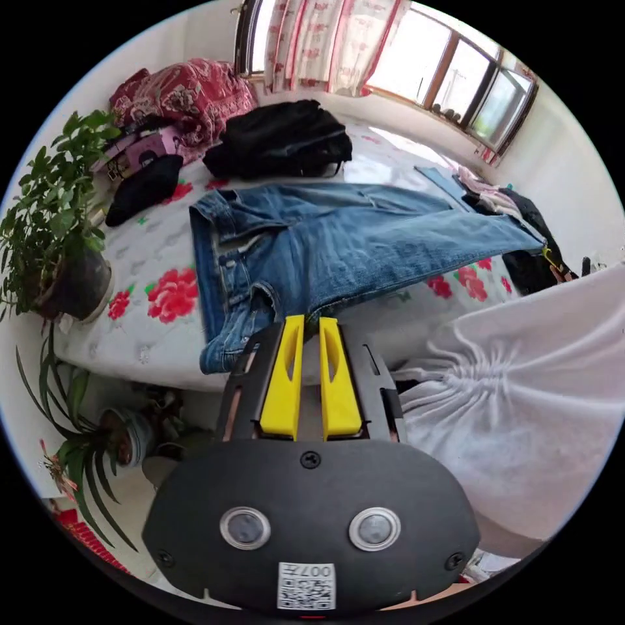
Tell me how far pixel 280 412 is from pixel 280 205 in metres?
0.495

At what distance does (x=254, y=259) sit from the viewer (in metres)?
0.355

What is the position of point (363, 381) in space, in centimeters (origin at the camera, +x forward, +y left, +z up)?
(7.8, -2.2, -2.9)

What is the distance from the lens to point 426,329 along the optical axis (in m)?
0.357

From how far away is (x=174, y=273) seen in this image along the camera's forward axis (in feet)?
1.110

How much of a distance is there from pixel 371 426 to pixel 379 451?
0.043ft

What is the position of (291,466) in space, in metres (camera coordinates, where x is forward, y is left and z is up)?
(0.044, 0.007, -0.045)

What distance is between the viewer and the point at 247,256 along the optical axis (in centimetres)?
36.3

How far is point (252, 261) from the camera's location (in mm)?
355

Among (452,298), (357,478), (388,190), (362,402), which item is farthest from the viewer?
(388,190)

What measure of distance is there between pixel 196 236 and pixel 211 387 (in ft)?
1.147

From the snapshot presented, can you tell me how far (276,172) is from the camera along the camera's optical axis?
1.603 ft

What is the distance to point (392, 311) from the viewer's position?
36.3cm

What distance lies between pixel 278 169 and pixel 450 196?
2.941 feet

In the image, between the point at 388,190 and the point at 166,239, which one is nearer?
the point at 166,239

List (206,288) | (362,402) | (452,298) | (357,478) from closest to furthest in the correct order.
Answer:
(357,478) < (362,402) < (206,288) < (452,298)

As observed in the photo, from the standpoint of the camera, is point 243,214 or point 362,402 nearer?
point 362,402

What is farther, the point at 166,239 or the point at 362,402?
the point at 166,239

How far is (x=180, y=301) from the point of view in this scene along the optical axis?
314 millimetres

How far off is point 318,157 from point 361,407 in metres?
0.685

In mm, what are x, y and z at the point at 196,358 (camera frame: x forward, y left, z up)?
(279, 207, -71)

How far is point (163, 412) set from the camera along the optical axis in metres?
0.721

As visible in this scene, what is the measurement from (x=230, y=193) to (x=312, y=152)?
0.975ft
